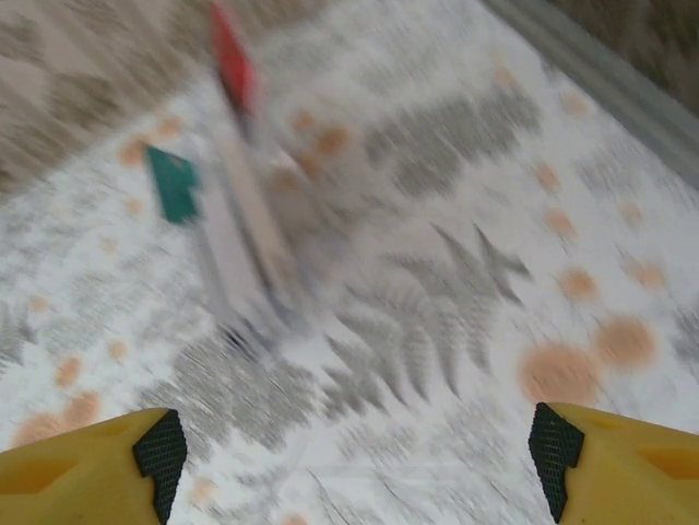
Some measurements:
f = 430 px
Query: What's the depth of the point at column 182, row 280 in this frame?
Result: roughly 33.5cm
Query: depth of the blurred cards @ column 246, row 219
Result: roughly 21.7cm
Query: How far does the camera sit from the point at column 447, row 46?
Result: roughly 35.7cm
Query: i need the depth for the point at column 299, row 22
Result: roughly 42.3cm
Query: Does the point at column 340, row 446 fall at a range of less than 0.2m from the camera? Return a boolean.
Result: false
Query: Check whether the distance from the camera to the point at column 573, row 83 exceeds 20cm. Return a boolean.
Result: true
